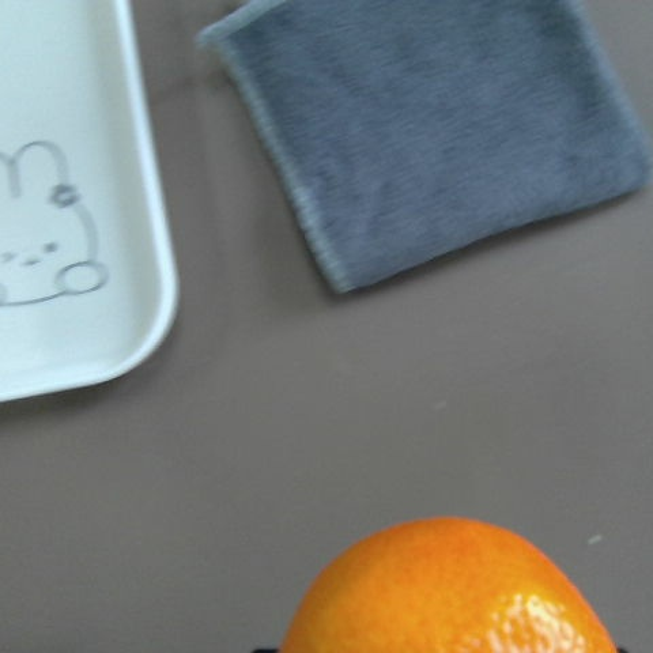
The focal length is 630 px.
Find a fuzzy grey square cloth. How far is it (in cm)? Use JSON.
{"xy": [436, 136], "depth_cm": 21.9}
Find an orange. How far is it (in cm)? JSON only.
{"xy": [449, 593], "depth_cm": 13.1}
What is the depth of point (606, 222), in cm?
22.2
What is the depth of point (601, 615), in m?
0.208
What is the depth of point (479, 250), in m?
0.224
